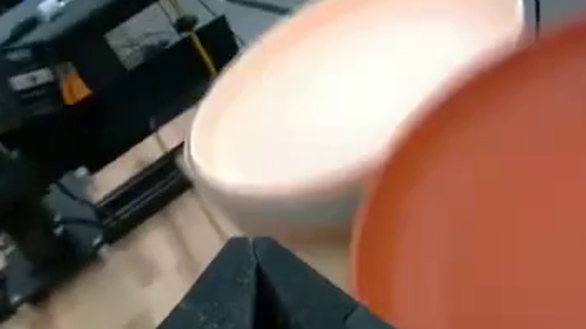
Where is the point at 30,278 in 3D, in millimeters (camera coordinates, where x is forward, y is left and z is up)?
(558, 287, -125)

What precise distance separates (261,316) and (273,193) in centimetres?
16.4

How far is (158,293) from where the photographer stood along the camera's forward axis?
1.668ft

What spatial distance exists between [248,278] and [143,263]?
498 millimetres

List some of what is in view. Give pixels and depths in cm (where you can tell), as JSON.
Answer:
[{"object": "orange plate", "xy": [576, 195], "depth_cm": 19.5}, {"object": "cream plate", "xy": [359, 78]}]

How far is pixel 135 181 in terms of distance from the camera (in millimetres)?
650

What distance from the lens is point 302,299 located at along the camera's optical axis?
0.08m

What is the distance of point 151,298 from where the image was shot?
1.661ft

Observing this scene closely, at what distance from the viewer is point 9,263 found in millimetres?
588

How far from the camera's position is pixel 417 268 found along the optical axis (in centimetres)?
19.3

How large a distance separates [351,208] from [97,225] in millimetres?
421

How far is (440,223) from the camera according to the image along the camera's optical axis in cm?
20.4

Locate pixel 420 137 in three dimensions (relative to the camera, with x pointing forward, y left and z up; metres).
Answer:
(0.222, -0.049, 0.011)

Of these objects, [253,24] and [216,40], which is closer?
[216,40]

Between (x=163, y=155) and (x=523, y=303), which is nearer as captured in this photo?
(x=523, y=303)

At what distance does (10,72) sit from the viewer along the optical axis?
386 mm

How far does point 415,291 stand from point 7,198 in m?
0.46

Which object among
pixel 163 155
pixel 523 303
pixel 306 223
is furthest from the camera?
pixel 163 155
